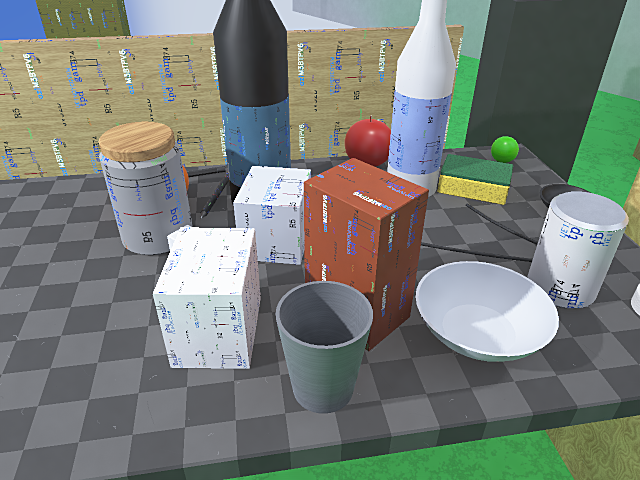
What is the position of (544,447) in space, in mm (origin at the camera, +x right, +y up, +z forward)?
(607, -561, 1381)

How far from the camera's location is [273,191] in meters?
0.60

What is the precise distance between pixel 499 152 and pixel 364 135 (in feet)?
0.74

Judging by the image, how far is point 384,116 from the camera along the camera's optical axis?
47.39 inches

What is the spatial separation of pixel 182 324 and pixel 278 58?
0.34 meters

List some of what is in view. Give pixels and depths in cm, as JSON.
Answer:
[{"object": "jar", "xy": [145, 184], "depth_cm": 57.1}, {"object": "bowl", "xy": [486, 311], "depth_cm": 55.0}]

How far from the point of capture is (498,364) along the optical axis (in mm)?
495

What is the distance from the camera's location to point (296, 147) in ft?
3.98

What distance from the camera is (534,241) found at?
2.154ft

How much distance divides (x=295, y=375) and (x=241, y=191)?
25.3 cm

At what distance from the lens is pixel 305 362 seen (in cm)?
40.1

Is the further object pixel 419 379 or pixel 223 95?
pixel 223 95

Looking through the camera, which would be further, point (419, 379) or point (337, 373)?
point (419, 379)

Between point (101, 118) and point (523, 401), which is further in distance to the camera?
point (101, 118)

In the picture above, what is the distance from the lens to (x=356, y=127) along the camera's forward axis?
0.79 m

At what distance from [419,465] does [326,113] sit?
929 mm

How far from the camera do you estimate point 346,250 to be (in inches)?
18.28

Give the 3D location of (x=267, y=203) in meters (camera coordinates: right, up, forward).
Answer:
(-0.059, 0.041, 0.577)
